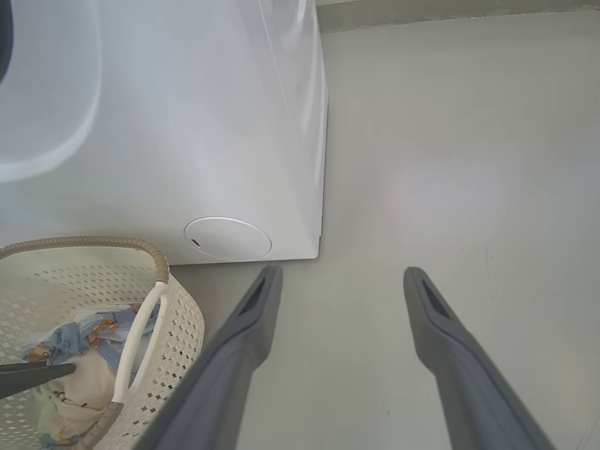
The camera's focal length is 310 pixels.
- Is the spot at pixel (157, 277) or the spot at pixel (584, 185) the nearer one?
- The spot at pixel (157, 277).
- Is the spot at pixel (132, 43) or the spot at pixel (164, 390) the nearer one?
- The spot at pixel (132, 43).
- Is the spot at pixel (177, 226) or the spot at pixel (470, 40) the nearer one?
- The spot at pixel (177, 226).
